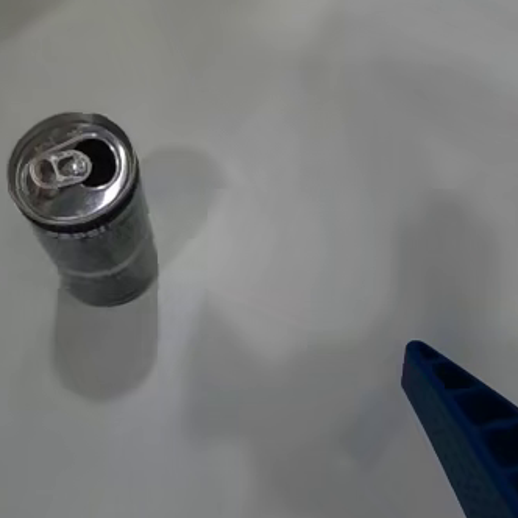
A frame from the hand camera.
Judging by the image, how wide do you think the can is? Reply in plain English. My estimate is 4.7 cm.
